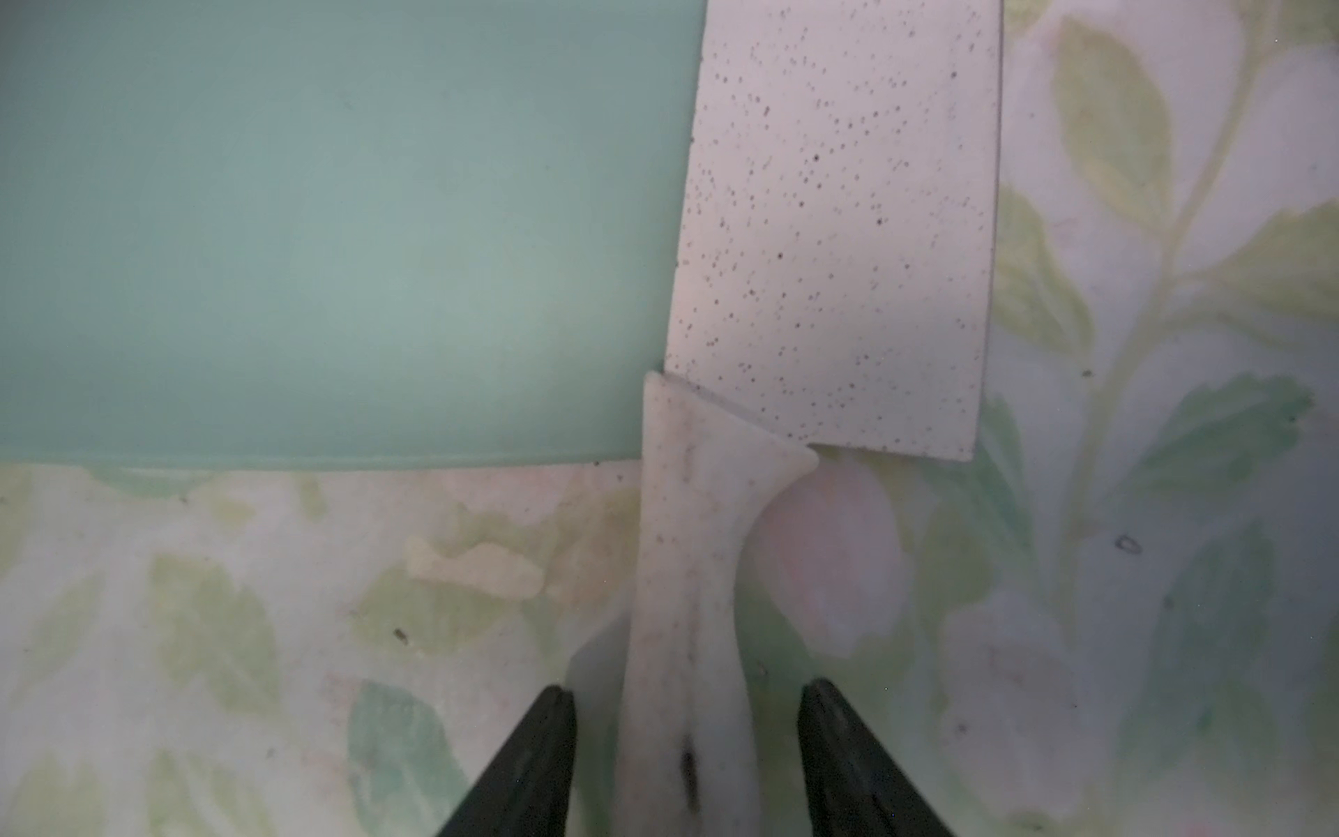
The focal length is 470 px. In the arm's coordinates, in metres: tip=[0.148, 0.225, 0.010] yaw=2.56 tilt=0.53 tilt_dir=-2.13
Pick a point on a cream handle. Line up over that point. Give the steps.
Cream handle: pixel (718, 463)
Going straight down, the gripper lands at: (670, 694)
Gap right in the picture ≈ 0.008 m
Gap up in the picture ≈ 0.044 m
Picture right, in the arm's axes = (cos(yaw), sin(yaw)) = (cos(2.56), sin(2.56)) = (-0.836, 0.549)
Picture up, in the arm's axes = (-sin(yaw), cos(yaw)) = (-0.549, -0.836)
Move = gap right × picture right + gap up × picture up = 0.008 × (-0.836, 0.549) + 0.044 × (-0.549, -0.836) = (-0.031, -0.032) m
New position = tip + move = (0.148, 0.225) + (-0.031, -0.032) = (0.117, 0.193) m
Distance to move = √((-0.031)² + (-0.032)²) = 0.045 m
Lined up before the move (within 0.02 m)? 0.045 ≥ 0.02, so no
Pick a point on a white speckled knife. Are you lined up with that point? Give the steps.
White speckled knife: pixel (830, 306)
Going straight down, the gripper lands at: (670, 694)
Gap right in the picture ≈ 0.034 m
Gap up in the picture ≈ 0.076 m
Picture right, in the arm's axes = (cos(yaw), sin(yaw)) = (cos(2.56), sin(2.56)) = (-0.836, 0.549)
Picture up, in the arm's axes = (-sin(yaw), cos(yaw)) = (-0.549, -0.836)
Move = gap right × picture right + gap up × picture up = 0.034 × (-0.836, 0.549) + 0.076 × (-0.549, -0.836) = (-0.070, -0.045) m
New position = tip + move = (0.148, 0.225) + (-0.070, -0.045) = (0.078, 0.180) m
Distance to move = √((-0.070)² + (-0.045)²) = 0.083 m
Lined up (within 0.02 m)? 0.083 ≥ 0.02, so no
